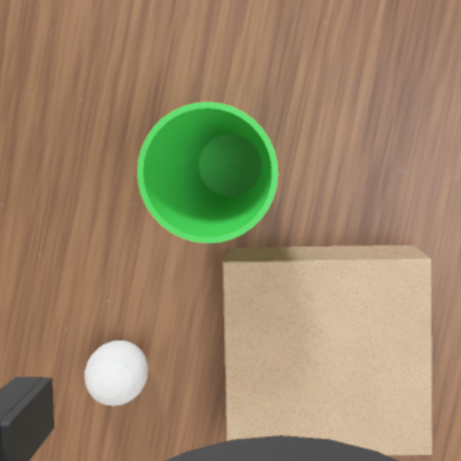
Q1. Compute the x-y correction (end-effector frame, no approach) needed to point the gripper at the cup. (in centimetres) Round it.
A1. 5 cm to the left, then 3 cm up

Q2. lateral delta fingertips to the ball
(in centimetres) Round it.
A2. 11 cm to the left

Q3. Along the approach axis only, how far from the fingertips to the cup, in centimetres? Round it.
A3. 26 cm

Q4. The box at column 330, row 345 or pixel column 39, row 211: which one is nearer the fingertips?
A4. the box

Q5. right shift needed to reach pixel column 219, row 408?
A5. no

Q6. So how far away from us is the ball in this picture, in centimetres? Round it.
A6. 35 cm

